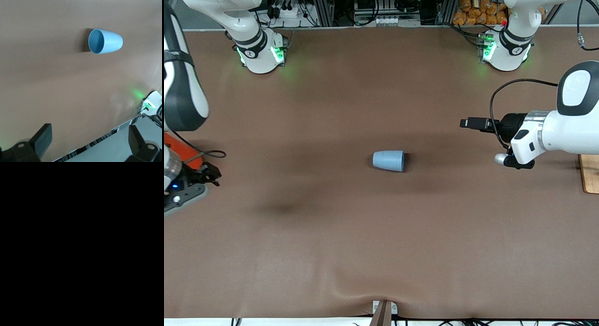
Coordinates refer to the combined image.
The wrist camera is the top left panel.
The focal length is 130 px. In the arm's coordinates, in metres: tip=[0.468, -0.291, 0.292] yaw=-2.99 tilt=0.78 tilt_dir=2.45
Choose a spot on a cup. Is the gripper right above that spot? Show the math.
Cup: pixel (105, 41)
Where the gripper would land: (36, 52)
Offset right in the image ≈ 0.186 m
Offset up in the image ≈ 0.013 m
Image right, in the arm's axes = (cos(yaw), sin(yaw)) = (cos(-2.99), sin(-2.99)) = (-0.989, -0.151)
Image up, in the arm's axes = (-sin(yaw), cos(yaw)) = (0.151, -0.989)
Move = offset right * image right + offset up * image up = 0.186 * (-0.989, -0.151) + 0.013 * (0.151, -0.989) = (-0.182, -0.041) m
New position = tip + move = (0.468, -0.291) + (-0.182, -0.041) = (0.286, -0.332) m
Distance to move = sqrt((-0.182)^2 + (-0.041)^2) = 0.187 m
Lined up (within 0.02 m)? 0.187 >= 0.02, so no
